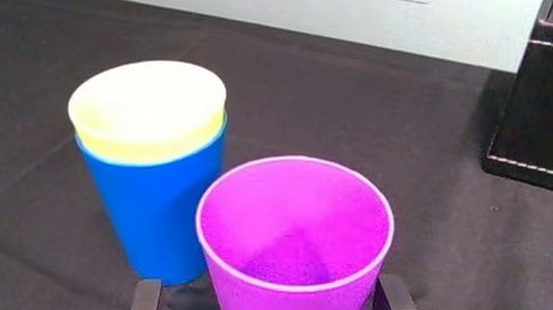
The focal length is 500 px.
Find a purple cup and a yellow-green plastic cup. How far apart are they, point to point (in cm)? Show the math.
Purple cup: at (296, 228), depth ≈ 20.5 cm
Yellow-green plastic cup: at (151, 111), depth ≈ 22.0 cm
Gap in the image plane ≈ 7.9 cm
Depth gap = 22.0 − 20.5 = 1.5 cm
Straight-line distance = √(gap in the image plane² + depth gap²) = √(7.9² + 1.5²) = 8.0 cm
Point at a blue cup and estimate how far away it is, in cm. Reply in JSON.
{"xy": [151, 199], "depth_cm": 20.3}
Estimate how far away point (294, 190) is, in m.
0.194
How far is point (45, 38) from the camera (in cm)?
48.9
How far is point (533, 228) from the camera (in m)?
0.271
